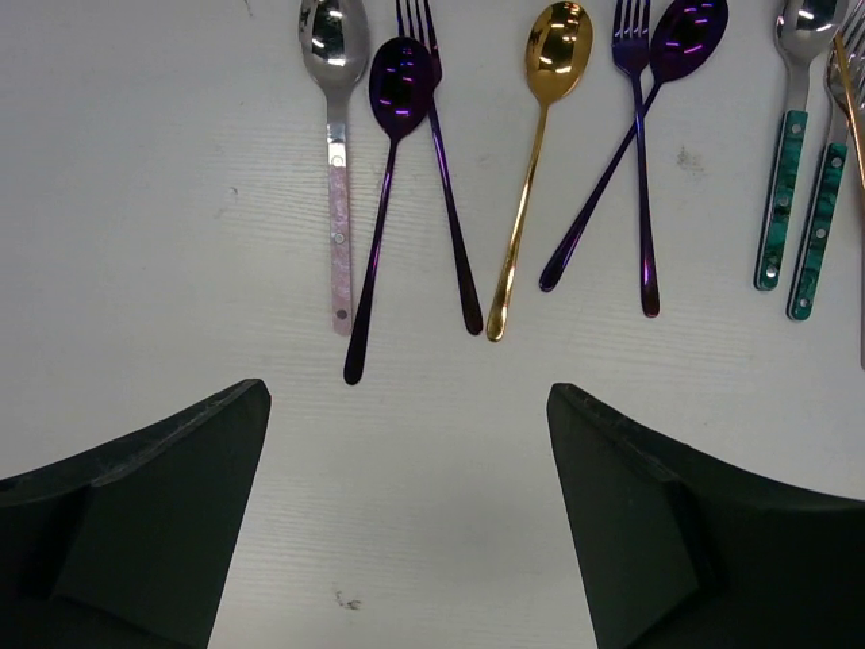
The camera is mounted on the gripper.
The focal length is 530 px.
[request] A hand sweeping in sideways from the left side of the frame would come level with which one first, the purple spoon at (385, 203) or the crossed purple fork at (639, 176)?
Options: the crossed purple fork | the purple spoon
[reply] the purple spoon
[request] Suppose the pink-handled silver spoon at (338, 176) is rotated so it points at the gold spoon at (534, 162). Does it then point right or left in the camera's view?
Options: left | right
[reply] right
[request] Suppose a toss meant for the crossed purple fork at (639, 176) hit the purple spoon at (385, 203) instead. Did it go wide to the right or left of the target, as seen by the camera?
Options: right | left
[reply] left
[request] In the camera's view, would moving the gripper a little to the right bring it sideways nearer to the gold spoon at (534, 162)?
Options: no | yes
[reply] yes
